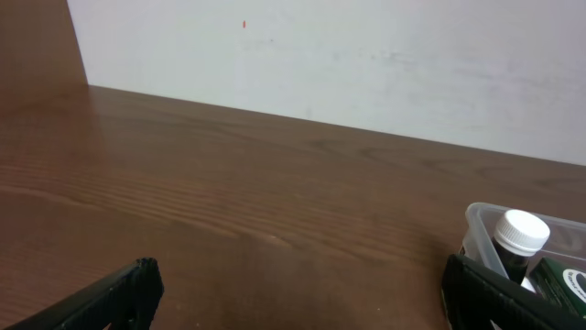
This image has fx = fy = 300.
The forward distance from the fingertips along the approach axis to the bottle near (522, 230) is 95 millimetres.
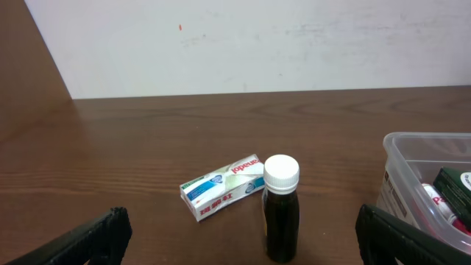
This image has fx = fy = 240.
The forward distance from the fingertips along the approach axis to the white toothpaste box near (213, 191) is 157 millimetres.
